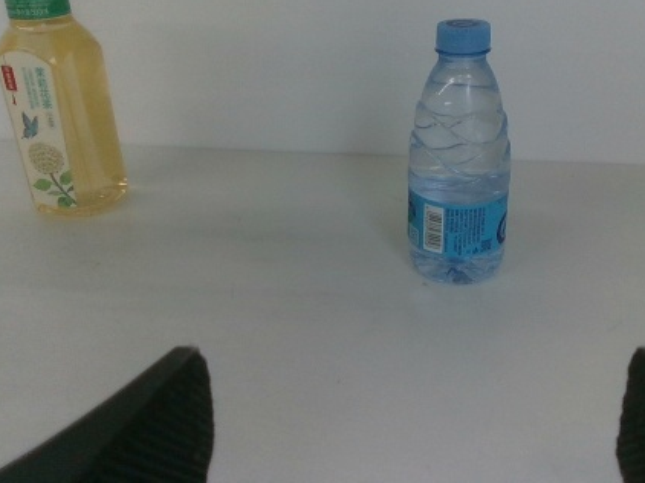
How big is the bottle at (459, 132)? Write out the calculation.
True size ~ 16.3 cm
Endpoints: (459, 20), (459, 283)
Size in pixels = 283 - 20 = 263 px
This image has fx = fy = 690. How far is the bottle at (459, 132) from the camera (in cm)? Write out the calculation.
Distance = focal length * true size / size in pixels = 690 * 16.3 / 263 = 42.8 cm
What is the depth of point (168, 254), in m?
0.492
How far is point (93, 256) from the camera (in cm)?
49.1
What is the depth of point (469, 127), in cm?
40.5
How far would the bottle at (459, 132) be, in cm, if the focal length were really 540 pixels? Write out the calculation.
Distance = focal length * true size / size in pixels = 540 * 16.3 / 263 = 33.5 cm
